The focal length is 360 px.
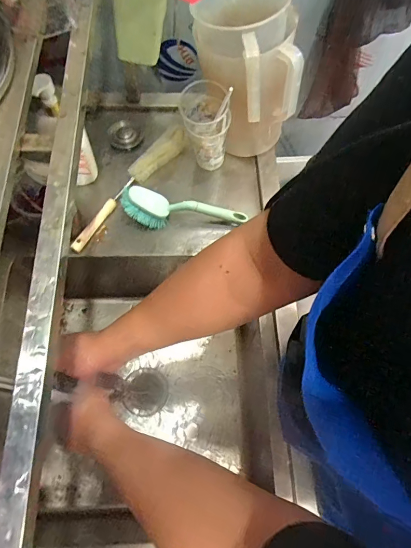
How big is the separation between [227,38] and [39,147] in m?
0.41

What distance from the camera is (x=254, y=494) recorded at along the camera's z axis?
1.123 feet

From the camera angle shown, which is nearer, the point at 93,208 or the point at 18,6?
the point at 18,6

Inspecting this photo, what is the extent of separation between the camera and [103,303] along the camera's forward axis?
0.95 metres

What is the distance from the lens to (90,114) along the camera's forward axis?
87.6 cm

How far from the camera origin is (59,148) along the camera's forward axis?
1.143 ft

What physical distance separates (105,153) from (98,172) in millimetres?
52

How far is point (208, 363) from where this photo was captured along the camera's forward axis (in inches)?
35.19

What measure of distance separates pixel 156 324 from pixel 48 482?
59.8 cm

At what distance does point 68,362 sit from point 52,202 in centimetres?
25.9

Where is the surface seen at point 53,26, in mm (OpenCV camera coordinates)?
(-169, -274, 402)

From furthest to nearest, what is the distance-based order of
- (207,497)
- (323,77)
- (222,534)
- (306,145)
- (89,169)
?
(306,145)
(323,77)
(89,169)
(207,497)
(222,534)

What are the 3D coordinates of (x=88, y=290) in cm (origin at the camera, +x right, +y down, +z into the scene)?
(-31.2, 4.5, 97.0)

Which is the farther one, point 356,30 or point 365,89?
point 365,89

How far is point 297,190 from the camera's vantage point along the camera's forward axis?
1.136 feet

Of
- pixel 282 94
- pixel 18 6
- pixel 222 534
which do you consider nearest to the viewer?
pixel 222 534

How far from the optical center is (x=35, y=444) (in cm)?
24.5

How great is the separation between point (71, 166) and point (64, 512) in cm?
72.9

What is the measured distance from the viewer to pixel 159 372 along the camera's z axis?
0.88 meters

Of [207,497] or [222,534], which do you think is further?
[207,497]

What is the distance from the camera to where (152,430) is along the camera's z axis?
83.9cm

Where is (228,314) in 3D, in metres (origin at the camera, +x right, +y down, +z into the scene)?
(0.026, 0.046, 0.410)

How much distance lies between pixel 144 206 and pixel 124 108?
1.068 ft
